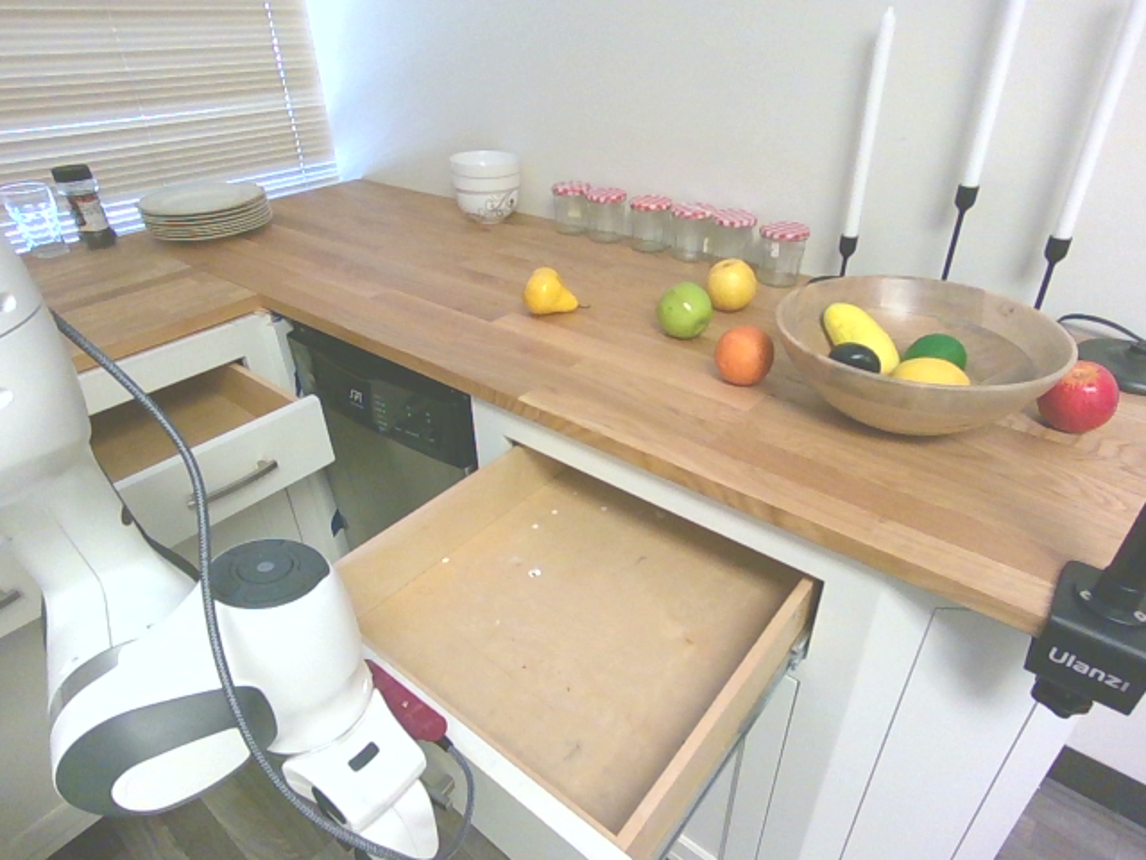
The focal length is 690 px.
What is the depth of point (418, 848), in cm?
49.1
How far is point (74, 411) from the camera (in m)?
0.302
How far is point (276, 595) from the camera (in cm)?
40.8
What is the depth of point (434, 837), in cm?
50.4
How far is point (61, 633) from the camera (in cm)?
42.8
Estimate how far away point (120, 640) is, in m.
0.420
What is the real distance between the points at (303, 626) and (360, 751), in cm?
11.9
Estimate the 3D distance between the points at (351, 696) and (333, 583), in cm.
9.0
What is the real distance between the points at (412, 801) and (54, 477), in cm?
32.3
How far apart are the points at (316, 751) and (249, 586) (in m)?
0.138
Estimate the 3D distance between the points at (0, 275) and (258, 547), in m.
0.222
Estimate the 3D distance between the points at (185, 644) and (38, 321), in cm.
19.8
